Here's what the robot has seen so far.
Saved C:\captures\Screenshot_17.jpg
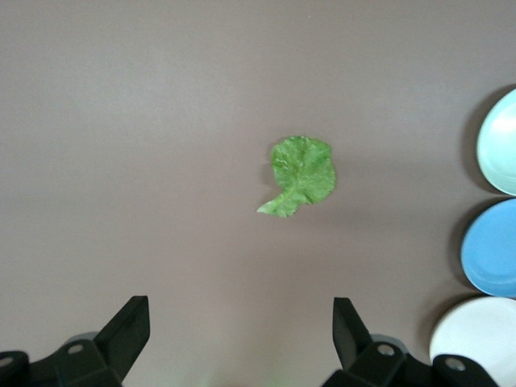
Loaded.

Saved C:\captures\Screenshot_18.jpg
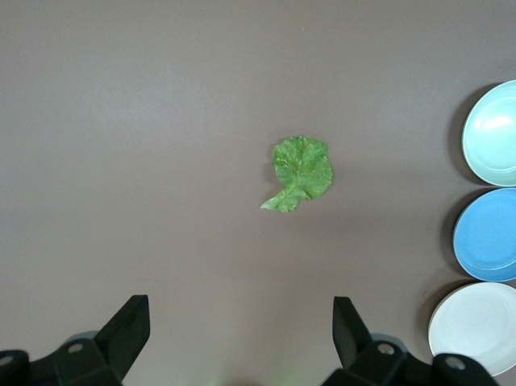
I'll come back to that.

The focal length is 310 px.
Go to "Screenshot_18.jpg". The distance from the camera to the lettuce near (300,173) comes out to 60.7 cm.
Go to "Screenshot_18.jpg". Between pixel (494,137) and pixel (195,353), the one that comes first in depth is pixel (494,137).
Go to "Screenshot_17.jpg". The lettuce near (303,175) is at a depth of 56.3 cm.
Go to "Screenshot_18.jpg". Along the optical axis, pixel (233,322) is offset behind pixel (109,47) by 11.3 cm.
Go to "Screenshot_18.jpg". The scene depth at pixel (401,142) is 60.8 cm.
